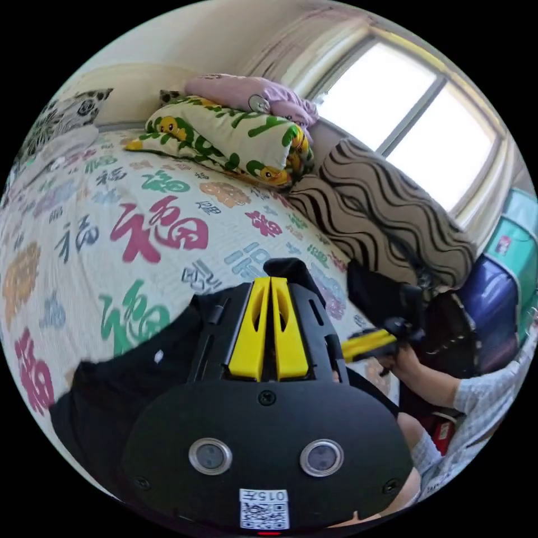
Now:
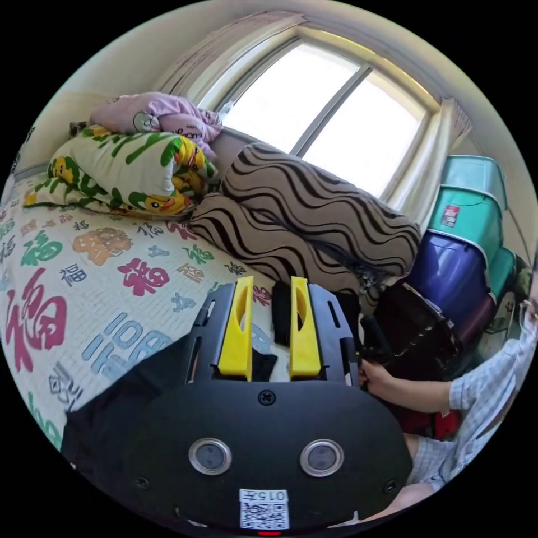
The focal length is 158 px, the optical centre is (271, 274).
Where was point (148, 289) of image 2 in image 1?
[270, 233]
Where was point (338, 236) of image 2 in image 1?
[409, 235]
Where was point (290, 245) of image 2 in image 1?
[369, 232]
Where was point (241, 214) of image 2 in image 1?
[334, 197]
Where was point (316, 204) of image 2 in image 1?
[396, 203]
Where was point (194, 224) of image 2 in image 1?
[293, 197]
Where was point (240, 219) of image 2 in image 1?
[333, 202]
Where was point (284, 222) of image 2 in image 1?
[368, 212]
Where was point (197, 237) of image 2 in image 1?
[294, 208]
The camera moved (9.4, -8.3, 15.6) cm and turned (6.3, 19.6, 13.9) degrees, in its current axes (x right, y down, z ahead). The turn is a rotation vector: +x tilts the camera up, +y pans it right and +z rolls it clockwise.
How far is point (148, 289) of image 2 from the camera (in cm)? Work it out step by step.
Match in image 1: (270, 233)
Lens distortion: too large to triangulate
Estimated depth ≈ 29.4 cm
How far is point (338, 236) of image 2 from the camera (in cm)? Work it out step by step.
Match in image 1: (409, 235)
Lens distortion: too large to triangulate
Estimated depth ≈ 63.8 cm
